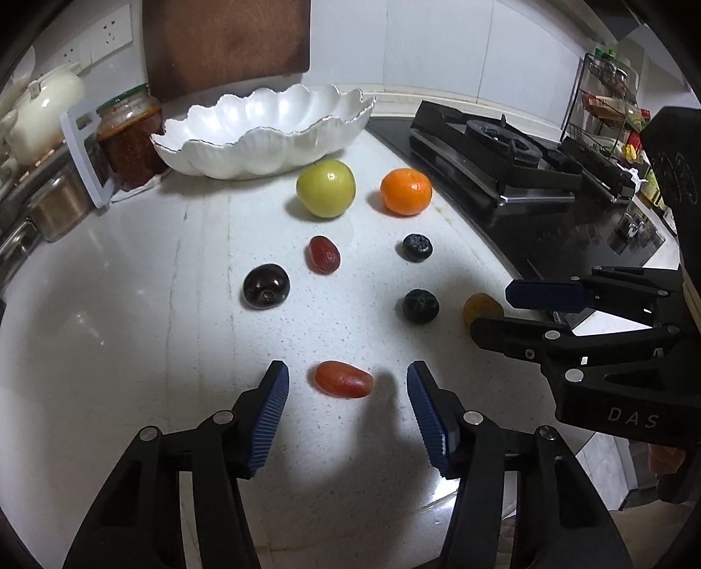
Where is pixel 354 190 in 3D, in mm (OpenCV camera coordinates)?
(6, -85, 203)

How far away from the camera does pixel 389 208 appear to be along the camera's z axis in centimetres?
21.9

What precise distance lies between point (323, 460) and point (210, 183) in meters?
0.29

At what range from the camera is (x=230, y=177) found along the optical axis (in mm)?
239

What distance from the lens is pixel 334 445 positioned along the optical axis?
118 mm

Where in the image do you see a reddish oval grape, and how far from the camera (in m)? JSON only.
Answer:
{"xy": [344, 379], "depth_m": 0.127}

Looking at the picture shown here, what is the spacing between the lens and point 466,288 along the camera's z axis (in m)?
0.18

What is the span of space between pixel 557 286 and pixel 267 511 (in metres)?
0.20

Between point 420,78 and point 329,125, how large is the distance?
39.1 cm

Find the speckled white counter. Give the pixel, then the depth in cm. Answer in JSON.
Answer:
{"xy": [132, 350], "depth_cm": 13.9}

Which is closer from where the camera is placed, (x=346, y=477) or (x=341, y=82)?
(x=346, y=477)

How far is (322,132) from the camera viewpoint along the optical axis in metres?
0.21

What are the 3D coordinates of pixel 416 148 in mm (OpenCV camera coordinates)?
(94, -201, 316)

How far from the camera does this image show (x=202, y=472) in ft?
0.17

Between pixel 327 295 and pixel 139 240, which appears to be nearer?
pixel 327 295

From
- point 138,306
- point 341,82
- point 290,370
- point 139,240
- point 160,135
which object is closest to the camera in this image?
point 290,370

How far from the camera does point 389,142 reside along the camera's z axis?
0.32m

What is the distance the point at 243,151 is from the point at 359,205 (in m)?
0.12

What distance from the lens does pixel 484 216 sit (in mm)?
227
